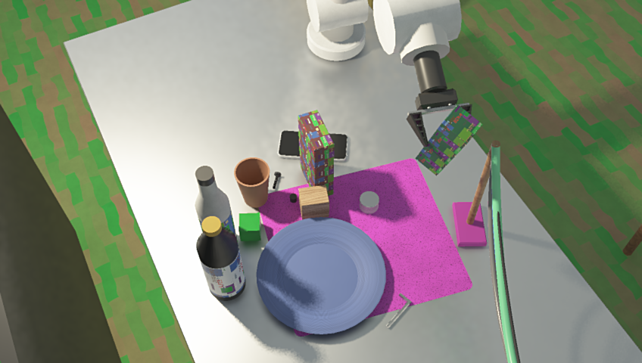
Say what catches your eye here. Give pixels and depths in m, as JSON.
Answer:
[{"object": "hex key", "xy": [400, 311], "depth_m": 1.236}, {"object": "box", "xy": [316, 151], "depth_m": 1.241}]

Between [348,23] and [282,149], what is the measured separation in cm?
32.3

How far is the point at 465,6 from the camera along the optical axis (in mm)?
2759

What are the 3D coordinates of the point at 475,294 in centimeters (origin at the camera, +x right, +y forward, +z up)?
(27.9, 126.0, -20.4)

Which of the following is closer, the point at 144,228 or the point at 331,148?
the point at 331,148

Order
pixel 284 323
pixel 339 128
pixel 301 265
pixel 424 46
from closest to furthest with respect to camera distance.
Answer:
1. pixel 424 46
2. pixel 284 323
3. pixel 301 265
4. pixel 339 128

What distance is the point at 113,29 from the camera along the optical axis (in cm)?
164.3

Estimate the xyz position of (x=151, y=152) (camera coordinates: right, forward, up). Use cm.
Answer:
(-35.0, 144.2, 6.0)

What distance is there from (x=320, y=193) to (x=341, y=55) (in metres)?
0.397

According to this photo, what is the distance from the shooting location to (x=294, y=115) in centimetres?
149.5

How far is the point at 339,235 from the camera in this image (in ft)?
4.318

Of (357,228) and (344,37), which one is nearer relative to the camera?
(357,228)

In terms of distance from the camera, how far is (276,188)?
139.0cm

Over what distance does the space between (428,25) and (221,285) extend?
1.816 feet

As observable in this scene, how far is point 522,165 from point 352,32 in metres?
1.002

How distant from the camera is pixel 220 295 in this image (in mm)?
1237

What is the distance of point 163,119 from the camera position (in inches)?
58.67

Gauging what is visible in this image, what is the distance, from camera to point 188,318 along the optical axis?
1.237m
